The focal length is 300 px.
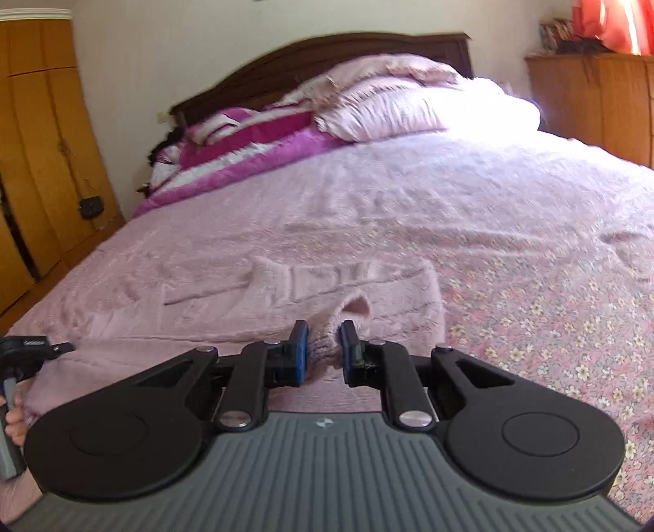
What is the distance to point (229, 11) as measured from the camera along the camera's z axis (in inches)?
60.73

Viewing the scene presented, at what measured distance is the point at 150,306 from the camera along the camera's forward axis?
1.139ft

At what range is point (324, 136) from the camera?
1.076 metres

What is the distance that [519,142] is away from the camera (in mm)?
693

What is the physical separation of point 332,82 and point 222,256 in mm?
1295

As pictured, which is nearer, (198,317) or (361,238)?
(198,317)

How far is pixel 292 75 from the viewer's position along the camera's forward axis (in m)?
1.739

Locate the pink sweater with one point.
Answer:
(367, 287)

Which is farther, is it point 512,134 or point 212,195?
point 212,195

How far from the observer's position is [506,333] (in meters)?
0.190

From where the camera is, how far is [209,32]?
1.621m

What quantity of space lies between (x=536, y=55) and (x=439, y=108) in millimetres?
1321

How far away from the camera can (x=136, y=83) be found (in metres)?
1.797

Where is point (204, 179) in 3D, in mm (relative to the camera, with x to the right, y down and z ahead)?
(-515, -320, 1179)

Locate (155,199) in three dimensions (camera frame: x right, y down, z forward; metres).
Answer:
(-0.799, -0.263, 1.249)

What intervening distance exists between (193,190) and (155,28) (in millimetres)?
1696

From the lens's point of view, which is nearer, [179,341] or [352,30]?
[179,341]

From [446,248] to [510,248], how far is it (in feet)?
0.230
